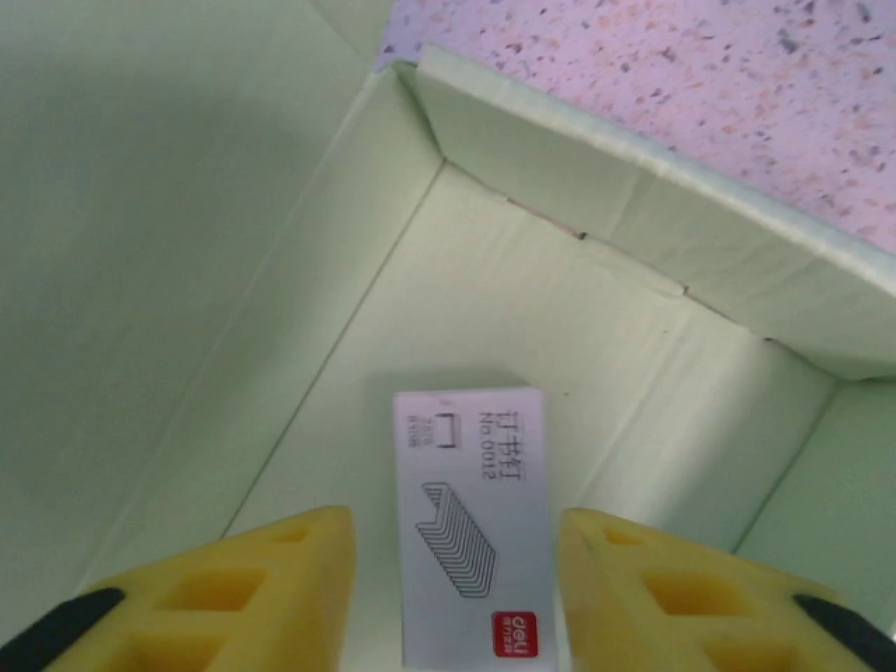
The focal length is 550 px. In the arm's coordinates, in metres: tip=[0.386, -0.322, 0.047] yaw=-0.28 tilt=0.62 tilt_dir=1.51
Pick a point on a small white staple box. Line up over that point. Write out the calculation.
Small white staple box: at (476, 517)
Spot straight below the gripper: (467, 517)
Error right in the image ≈ 0.002 m
Error up in the image ≈ 0.001 m
Image right, in the arm's axes = (cos(yaw), sin(yaw)) = (cos(-0.28), sin(-0.28)) = (0.961, -0.276)
Image up, in the arm's axes = (-sin(yaw), cos(yaw)) = (0.276, 0.961)
Move = error right · image right + error up · image up = 0.002 · (0.961, -0.276) + 0.001 · (0.276, 0.961) = (0.002, 0.000) m
Target = tip + move = (0.386, -0.322) + (0.002, 0.000) = (0.388, -0.322) m
Length of the move = √(0.002² + 0.000²) = 0.002 m
Lined up to begin with (within 0.02 m)? 0.002 < 0.02, so yes
